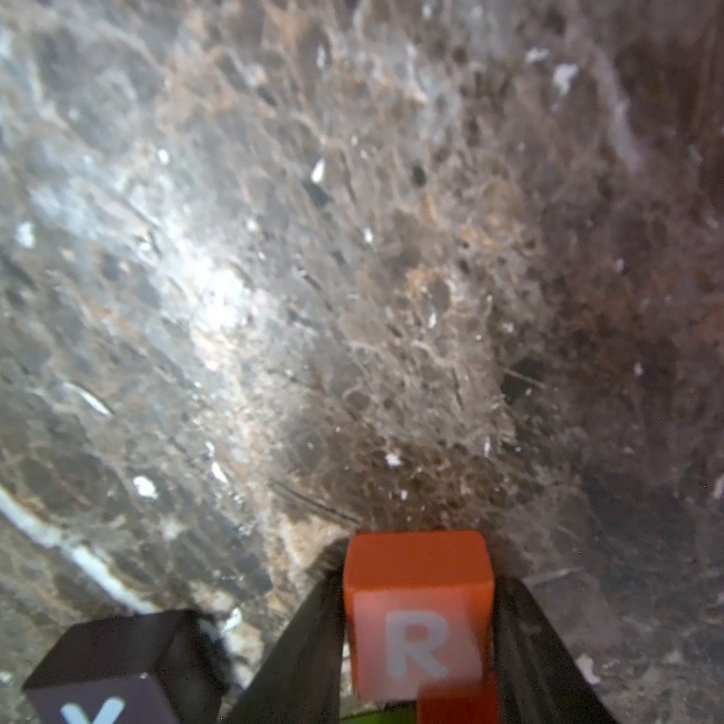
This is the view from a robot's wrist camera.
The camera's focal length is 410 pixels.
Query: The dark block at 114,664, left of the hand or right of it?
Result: I'm going with left.
